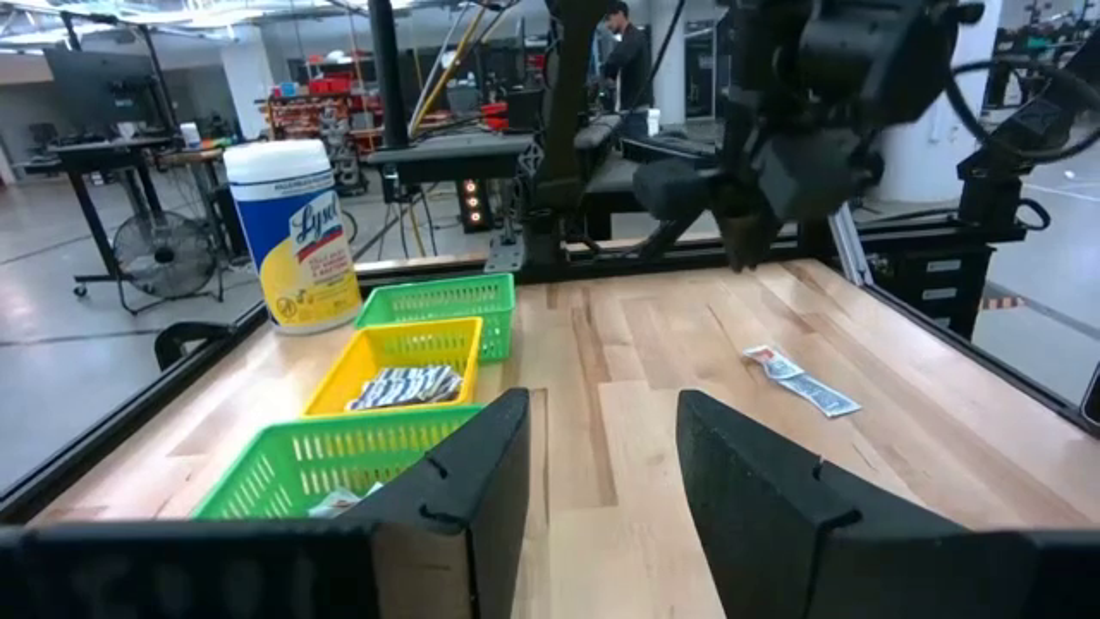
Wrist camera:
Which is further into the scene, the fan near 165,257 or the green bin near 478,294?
fan
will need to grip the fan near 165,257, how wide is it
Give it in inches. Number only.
21.7
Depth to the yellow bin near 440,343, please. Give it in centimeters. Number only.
56.2
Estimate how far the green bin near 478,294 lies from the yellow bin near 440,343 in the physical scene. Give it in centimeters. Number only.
11.2
